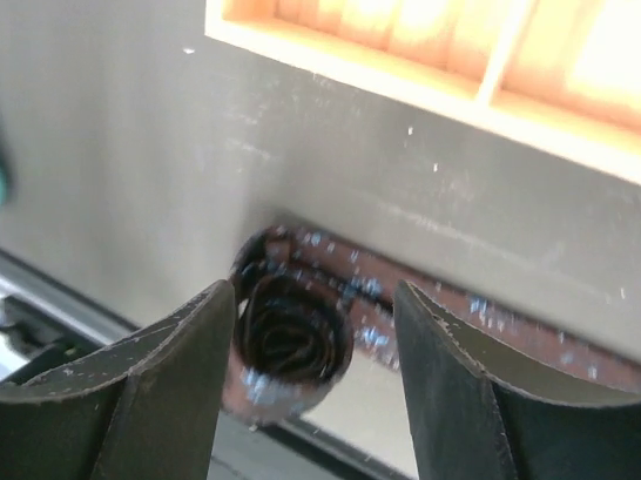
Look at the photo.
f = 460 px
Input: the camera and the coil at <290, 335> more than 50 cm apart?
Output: No.
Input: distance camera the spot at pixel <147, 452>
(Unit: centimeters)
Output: 7.5 cm.
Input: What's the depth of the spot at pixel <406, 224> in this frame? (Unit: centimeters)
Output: 23.8 cm.
